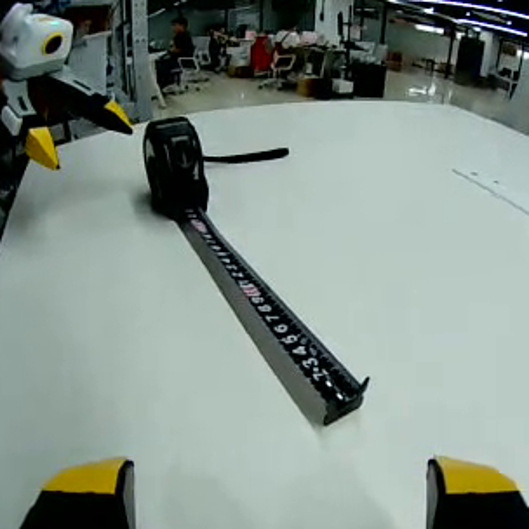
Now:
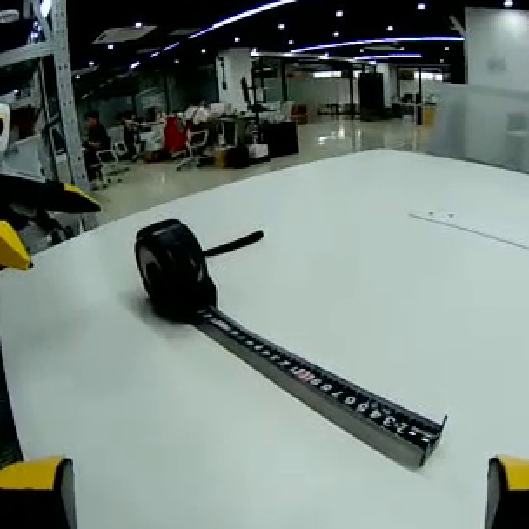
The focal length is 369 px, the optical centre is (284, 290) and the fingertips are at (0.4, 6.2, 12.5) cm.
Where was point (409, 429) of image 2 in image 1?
[326, 379]
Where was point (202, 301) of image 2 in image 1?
[193, 202]
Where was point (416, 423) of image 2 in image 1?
[337, 375]
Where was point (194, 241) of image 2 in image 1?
[194, 141]
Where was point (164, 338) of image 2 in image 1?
[144, 228]
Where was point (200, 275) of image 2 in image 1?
[196, 175]
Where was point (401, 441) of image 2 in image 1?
[310, 388]
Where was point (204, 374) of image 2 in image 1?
[166, 271]
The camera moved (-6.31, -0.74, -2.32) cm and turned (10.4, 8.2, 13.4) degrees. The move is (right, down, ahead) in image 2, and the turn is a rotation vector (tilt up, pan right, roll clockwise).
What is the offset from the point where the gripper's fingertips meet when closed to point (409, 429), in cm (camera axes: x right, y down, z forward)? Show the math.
In image 1: (326, 379)
Lens distortion: too large to triangulate
Estimated depth ≈ 19.5 cm
Right of the camera ≈ 7.3 cm
Down from the camera ≈ 8.1 cm
From the fingertips = (right, down, depth) − fingertips = (7.3, 8.1, 19.5) − (0.4, 6.2, 12.5) = (6.9, 1.9, 7.0) cm
Is that point where the fingertips would close? no
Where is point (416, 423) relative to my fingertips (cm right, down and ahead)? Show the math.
In image 1: (337, 375)
Lens distortion: too large to triangulate
Estimated depth ≈ 19.8 cm
Right of the camera ≈ 7.8 cm
Down from the camera ≈ 7.9 cm
From the fingertips = (right, down, depth) − fingertips = (7.8, 7.9, 19.8) − (0.4, 6.2, 12.5) = (7.4, 1.7, 7.3) cm
Is that point where the fingertips would close? no
